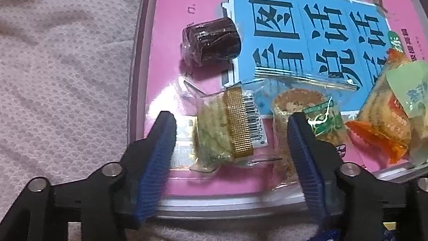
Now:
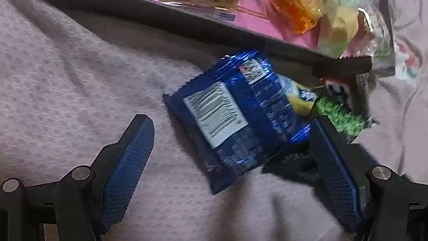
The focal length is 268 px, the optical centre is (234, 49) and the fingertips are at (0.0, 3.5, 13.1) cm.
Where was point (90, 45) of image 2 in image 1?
out of view
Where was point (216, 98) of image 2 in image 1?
out of view
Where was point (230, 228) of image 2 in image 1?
out of view
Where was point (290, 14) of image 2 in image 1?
[382, 145]
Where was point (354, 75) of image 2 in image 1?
out of view
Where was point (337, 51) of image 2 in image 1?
out of view
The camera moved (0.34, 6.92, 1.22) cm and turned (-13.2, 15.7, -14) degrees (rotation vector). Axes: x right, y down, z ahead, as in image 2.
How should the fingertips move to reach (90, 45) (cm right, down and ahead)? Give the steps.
In image 1: out of view, so can't triangulate
Depth ≈ 11.2 cm
Right of the camera ≈ -6.7 cm
Down from the camera ≈ -0.2 cm
Offset = (right, down, depth) - fingertips = (-6.7, -0.2, 11.2) - (0.0, 3.5, 13.1) = (-6.7, -3.7, -1.9) cm
Would the fingertips close on that exact spot? no
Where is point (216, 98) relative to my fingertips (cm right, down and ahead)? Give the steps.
In image 1: out of view, so can't triangulate
Depth ≈ 13.0 cm
Right of the camera = (x - centre x) × depth / focal length = (216 - 234) × 13.0 / 268 = -0.9 cm
Down from the camera = (y - centre y) × depth / focal length = (98 - 49) × 13.0 / 268 = 2.4 cm
Offset = (right, down, depth) - fingertips = (-0.9, 2.4, 13.0) - (0.0, 3.5, 13.1) = (-0.9, -1.1, -0.1) cm
Would the fingertips close on that exact spot? maybe
